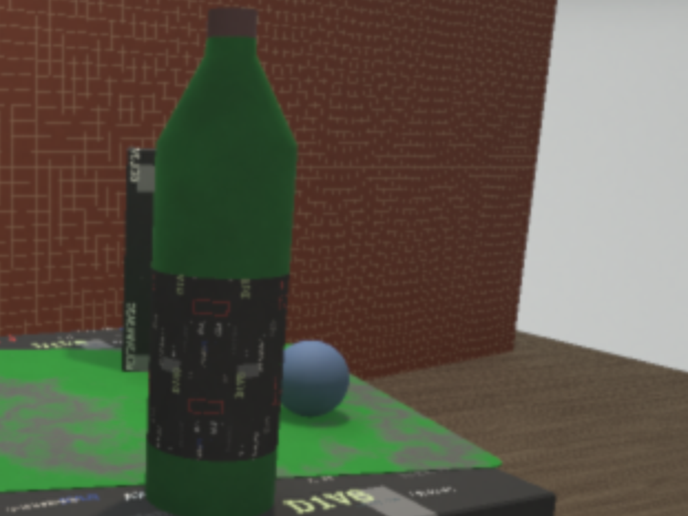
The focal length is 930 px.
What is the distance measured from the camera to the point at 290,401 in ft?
2.625

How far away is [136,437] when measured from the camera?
721 millimetres

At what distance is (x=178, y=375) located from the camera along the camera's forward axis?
56.4cm

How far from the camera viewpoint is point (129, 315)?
920 mm

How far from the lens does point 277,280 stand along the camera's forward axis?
576 mm

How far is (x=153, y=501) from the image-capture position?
0.585m

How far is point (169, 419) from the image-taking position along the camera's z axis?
0.570 m

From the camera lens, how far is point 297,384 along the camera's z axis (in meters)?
0.792

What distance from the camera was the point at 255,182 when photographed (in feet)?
1.815
